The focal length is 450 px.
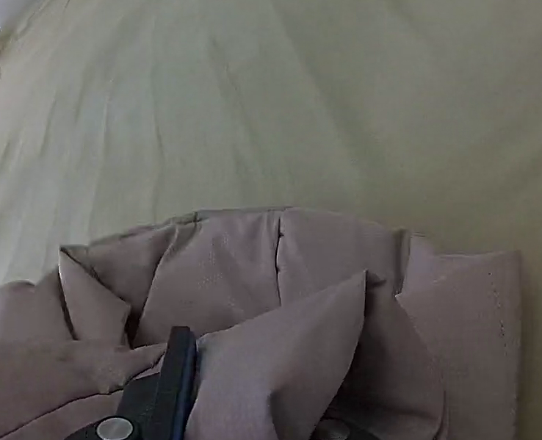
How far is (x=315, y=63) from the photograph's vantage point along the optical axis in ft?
0.924

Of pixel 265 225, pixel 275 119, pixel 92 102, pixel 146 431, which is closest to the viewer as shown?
pixel 146 431

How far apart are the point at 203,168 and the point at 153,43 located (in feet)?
0.820

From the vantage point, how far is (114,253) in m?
0.197

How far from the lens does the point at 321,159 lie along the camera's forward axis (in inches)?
9.35

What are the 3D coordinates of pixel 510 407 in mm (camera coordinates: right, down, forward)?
(80, 60, 127)

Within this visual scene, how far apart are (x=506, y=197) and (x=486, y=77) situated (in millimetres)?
70

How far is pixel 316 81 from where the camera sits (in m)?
0.273

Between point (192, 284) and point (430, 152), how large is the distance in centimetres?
12.1

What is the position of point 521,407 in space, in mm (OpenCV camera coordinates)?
(86, 61, 129)

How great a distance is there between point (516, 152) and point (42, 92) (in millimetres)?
677

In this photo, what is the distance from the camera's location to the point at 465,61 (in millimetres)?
213

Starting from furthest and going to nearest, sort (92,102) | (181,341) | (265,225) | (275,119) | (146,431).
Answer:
(92,102) → (275,119) → (265,225) → (181,341) → (146,431)

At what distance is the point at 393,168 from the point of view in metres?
0.209

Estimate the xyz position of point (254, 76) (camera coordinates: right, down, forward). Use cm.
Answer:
(-1.0, -10.2, 31.3)

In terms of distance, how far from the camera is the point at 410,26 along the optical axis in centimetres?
25.0

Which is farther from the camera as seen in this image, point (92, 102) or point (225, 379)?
point (92, 102)

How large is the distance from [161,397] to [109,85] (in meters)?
0.461

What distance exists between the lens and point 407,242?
178mm

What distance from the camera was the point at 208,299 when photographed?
178mm

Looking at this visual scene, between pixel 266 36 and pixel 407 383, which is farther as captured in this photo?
pixel 266 36

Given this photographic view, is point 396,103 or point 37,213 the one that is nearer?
point 396,103

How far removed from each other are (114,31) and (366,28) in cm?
43.7
